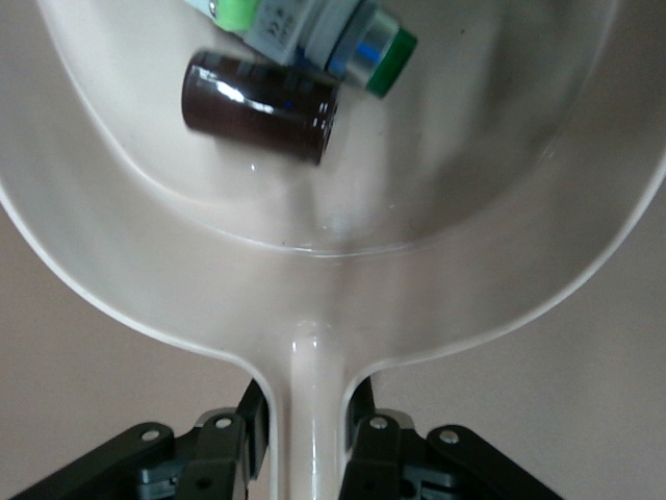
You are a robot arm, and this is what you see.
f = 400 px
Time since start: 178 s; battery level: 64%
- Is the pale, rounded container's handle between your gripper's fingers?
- Yes, the handle is between my two fingers.
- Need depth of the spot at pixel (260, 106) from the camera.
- Close to 15.6 cm.
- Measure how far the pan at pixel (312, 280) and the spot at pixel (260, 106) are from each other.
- About 7.6 cm.
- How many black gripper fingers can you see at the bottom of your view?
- I can see two black gripper fingers.
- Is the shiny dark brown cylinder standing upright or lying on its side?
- Lying on its side
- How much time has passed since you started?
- 178 seconds
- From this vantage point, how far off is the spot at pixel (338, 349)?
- Looks like 15.4 cm.
